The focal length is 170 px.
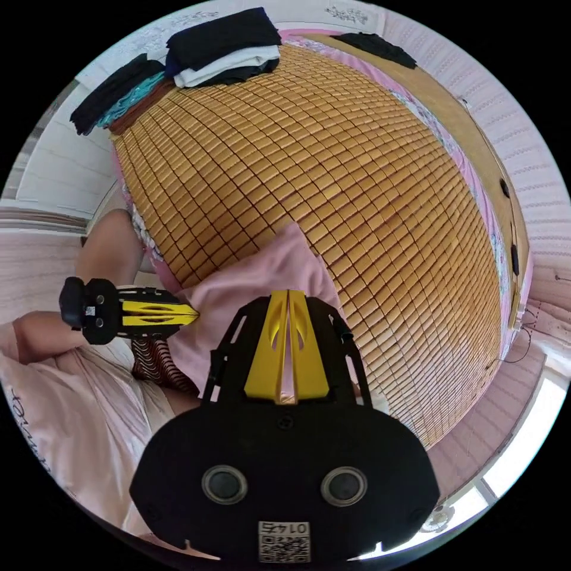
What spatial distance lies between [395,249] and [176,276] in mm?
477

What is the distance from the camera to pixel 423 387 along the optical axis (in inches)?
14.20

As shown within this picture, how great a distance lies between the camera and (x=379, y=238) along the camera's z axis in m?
0.314

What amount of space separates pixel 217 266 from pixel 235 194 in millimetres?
149

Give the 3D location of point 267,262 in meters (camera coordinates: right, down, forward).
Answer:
(-0.032, -0.050, 0.281)

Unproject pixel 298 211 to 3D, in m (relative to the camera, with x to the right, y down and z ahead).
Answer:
(0.022, -0.154, 0.299)

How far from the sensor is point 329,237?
1.013 feet

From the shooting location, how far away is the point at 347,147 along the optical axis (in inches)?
11.13

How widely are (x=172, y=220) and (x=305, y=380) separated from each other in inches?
15.29

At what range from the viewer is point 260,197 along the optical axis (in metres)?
0.293

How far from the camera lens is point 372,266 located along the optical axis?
31.8 cm

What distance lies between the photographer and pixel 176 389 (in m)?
0.368

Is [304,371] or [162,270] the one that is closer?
[304,371]

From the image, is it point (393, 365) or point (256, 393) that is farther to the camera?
point (393, 365)

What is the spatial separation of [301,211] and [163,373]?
0.553m

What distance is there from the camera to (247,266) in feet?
0.926

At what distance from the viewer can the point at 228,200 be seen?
29.1cm

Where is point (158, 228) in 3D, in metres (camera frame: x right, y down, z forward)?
(-0.284, -0.139, 0.289)

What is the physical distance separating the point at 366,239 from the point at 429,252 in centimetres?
19.3

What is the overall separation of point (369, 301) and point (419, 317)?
16.4 centimetres
